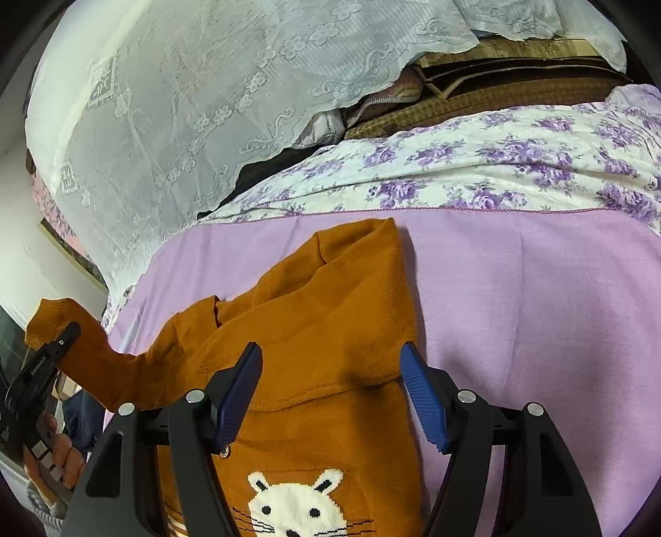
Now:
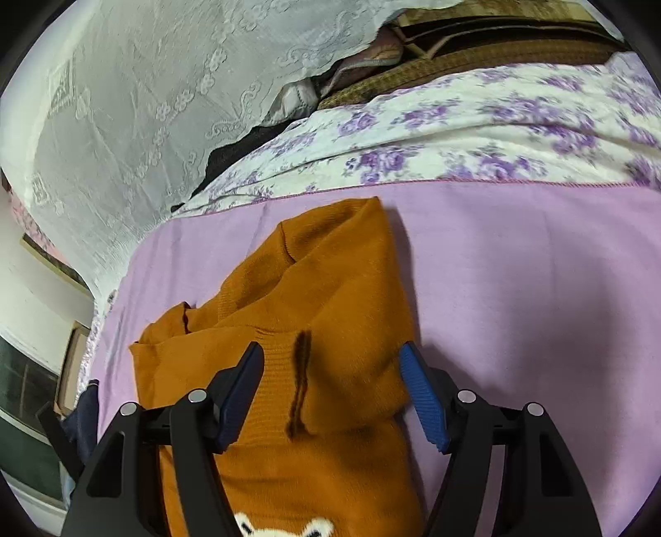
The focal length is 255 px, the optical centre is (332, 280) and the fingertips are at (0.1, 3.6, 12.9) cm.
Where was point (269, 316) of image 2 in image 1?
[299, 305]
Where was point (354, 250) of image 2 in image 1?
[373, 255]
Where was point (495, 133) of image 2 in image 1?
[488, 171]
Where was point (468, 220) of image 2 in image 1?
[462, 238]
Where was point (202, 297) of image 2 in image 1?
[233, 292]
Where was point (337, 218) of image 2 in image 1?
[361, 232]
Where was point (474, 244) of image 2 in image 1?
[465, 257]
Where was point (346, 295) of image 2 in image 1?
[365, 287]
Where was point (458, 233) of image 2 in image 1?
[454, 248]
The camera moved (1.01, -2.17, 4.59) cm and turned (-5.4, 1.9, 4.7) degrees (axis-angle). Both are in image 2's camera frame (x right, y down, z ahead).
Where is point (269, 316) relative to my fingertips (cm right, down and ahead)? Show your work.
In image 1: (299, 305)
Lens distortion: small
Without the rotation = (299, 305) rotated by (5.4, -1.9, -4.7) degrees = (292, 284)
Shift in y = 284 - 316 = -32 px
Pixels from centre = 284 - 280 = 4 px
Depth = (focal length * move down - pixels from centre * move ahead) / shift = (255 * (-2.17) - 4 * 4.59) / (-32) = (-553.35 - 18.36) / (-32) = -571.71 / (-32) = 17.9 cm
Right of the camera ~ -4.6 cm
Down from the camera ~ 2.5 cm
Offset = (right, down, depth) - fingertips = (-4.6, 2.5, 17.9) - (0.1, 3.6, 12.9) = (-4.7, -1.1, 5.0) cm
Between the fingers? no
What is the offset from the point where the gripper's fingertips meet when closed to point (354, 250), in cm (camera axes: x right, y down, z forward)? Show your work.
In image 1: (373, 255)
Lens distortion: small
Without the rotation = (373, 255) rotated by (5.4, -1.9, -4.7) degrees = (362, 228)
Shift in y = 228 - 250 = -22 px
Pixels from centre = 228 - 280 = -52 px
Depth = (focal length * move down - pixels from centre * move ahead) / shift = (255 * (-2.17) - (-52) * 4.59) / (-22) = (-553.35 - (-238.68)) / (-22) = -314.67 / (-22) = 14.3 cm
Right of the camera = (x - centre x) * depth / focal length = (354 - 332) * 14.3 / 255 = 1.2 cm
Down from the camera = (y - centre y) * depth / focal length = (250 - 280) * 14.3 / 255 = -1.7 cm
Offset = (right, down, depth) - fingertips = (1.2, -1.7, 14.3) - (0.1, 3.6, 12.9) = (1.1, -5.3, 1.4) cm
Between the fingers? no
